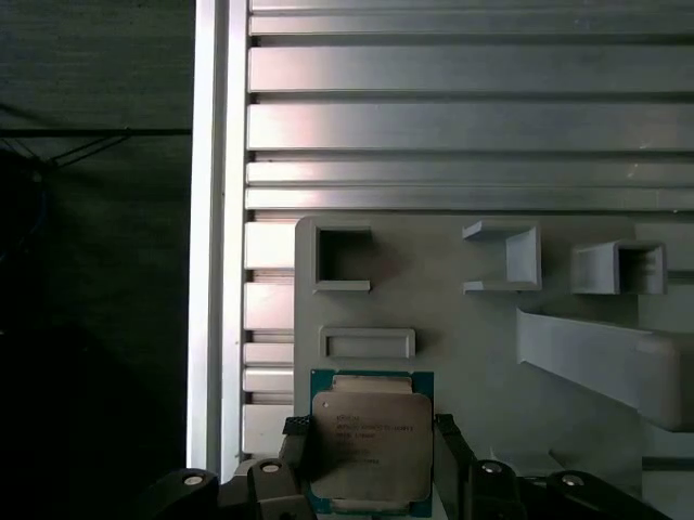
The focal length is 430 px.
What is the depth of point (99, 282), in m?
1.14
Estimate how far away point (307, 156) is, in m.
0.29
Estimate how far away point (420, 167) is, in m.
0.28
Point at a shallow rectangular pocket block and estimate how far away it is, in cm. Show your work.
Position in the image: (365, 343)
Endpoints: (320, 342), (415, 342)
Size in the image = 415 − 320 = 95 px
Real size ≈ 5.8 cm
Depth = focal length × real size / size in the image = 430 × 5.8 / 95 = 26.3 cm
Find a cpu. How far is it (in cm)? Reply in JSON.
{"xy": [371, 444], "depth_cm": 15.1}
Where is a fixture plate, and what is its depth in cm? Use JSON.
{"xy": [455, 325], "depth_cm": 27.2}
